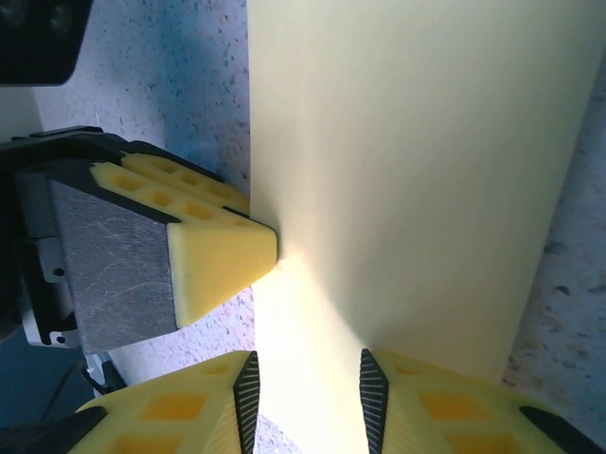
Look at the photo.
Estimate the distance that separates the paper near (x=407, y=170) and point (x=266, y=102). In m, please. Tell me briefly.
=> Close to 0.058 meters.
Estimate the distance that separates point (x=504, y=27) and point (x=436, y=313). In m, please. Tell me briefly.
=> Close to 0.062 meters.
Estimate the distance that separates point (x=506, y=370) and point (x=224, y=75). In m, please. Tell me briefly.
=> Close to 0.130 meters.
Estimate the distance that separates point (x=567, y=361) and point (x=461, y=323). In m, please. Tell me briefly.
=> Close to 0.021 meters.
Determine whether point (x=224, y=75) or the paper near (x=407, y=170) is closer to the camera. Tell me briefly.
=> Closer: the paper near (x=407, y=170)
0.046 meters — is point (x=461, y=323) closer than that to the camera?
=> no
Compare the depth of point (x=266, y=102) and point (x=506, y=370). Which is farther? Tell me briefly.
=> Point (x=266, y=102), by depth.
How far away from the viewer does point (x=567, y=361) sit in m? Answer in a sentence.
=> It's about 0.072 meters away.
